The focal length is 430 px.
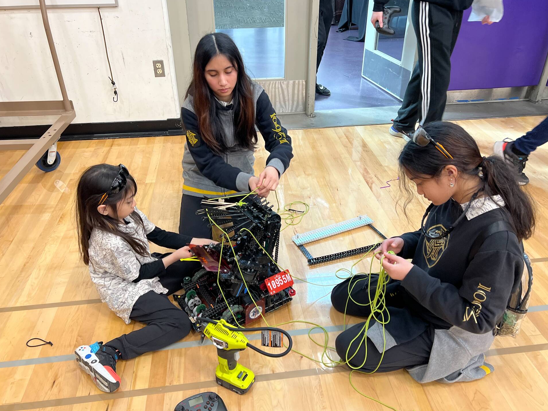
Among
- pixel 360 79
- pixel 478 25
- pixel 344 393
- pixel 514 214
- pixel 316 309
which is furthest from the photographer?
pixel 360 79

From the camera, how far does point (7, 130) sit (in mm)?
3317

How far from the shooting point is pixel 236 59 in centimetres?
177

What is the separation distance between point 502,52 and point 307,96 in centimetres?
166

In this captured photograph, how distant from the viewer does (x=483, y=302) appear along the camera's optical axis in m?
1.24

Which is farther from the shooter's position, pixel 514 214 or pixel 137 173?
pixel 137 173

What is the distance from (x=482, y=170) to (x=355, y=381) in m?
0.83

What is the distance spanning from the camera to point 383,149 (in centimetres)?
315

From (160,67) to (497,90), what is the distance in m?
2.92

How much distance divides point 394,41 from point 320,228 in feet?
7.63

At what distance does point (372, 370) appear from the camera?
1.50 m

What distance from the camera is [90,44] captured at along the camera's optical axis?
3.03 meters

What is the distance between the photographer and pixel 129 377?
5.04 feet

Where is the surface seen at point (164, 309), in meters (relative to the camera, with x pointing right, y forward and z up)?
(-0.42, 1.65, -0.40)

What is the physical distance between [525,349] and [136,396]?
56.1 inches

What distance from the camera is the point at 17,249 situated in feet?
7.14

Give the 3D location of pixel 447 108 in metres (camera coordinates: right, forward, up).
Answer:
(1.53, 3.81, 0.85)

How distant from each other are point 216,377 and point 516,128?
3.07m

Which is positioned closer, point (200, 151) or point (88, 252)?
point (88, 252)

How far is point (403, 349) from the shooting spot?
4.84 ft

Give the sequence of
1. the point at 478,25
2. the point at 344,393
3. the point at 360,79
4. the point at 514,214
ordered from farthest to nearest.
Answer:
1. the point at 360,79
2. the point at 478,25
3. the point at 344,393
4. the point at 514,214

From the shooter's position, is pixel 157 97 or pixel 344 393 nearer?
pixel 344 393

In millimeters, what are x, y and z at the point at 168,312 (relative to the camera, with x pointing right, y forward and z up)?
(-399, 1642, -408)
